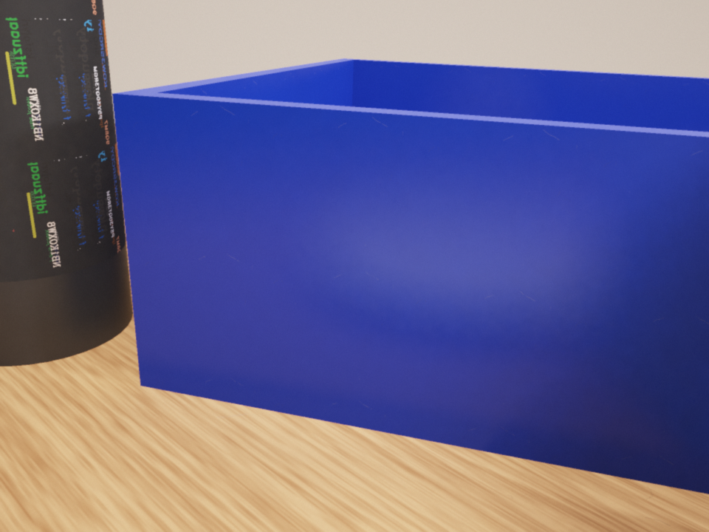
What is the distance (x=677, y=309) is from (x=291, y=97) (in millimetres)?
244

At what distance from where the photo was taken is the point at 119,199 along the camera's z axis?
0.303 metres

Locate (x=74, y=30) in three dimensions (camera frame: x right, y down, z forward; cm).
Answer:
(-11.2, -9.4, 25.5)

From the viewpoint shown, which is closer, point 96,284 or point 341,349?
point 341,349

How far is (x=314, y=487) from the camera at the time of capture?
215 millimetres

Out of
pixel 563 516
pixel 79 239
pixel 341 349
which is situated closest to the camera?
pixel 563 516

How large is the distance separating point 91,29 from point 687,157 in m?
0.231

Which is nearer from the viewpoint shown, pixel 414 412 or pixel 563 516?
pixel 563 516

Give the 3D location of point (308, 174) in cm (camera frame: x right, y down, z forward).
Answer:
(-1.6, -3.1, 21.7)

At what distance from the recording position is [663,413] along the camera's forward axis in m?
0.213

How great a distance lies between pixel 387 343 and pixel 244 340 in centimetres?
5.7

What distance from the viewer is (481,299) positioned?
0.709ft

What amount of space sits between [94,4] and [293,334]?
0.531 ft

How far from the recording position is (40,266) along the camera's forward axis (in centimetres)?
27.0

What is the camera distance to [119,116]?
0.749 feet

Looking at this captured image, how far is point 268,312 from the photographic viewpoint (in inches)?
9.45

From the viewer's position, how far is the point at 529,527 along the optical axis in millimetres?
201

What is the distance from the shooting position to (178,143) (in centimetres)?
22.6

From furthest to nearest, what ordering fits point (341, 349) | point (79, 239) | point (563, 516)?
point (79, 239)
point (341, 349)
point (563, 516)

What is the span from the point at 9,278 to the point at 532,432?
218mm

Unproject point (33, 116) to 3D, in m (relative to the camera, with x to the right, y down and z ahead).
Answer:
(-0.126, -0.059, 0.250)

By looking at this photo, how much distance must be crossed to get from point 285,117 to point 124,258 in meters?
0.143
